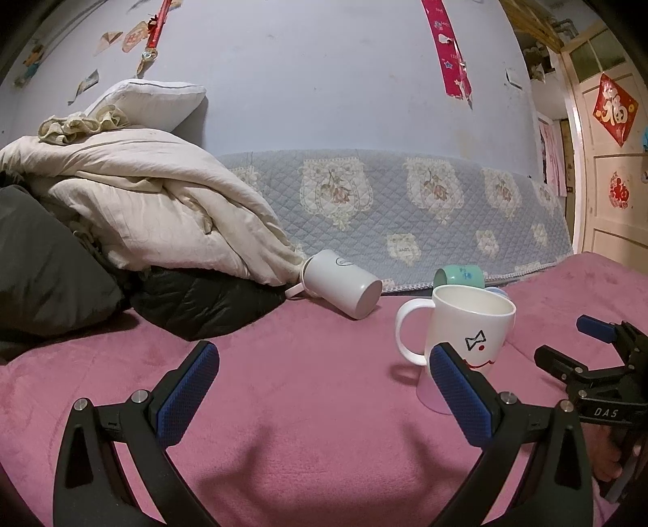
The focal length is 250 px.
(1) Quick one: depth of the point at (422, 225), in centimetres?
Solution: 62.8 centimetres
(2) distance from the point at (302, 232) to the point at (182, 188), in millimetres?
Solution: 336 millimetres
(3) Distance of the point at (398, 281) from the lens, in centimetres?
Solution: 56.9 centimetres
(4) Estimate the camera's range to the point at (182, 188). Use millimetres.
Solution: 331 millimetres
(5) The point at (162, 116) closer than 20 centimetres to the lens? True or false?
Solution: false
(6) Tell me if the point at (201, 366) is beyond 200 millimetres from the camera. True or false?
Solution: false
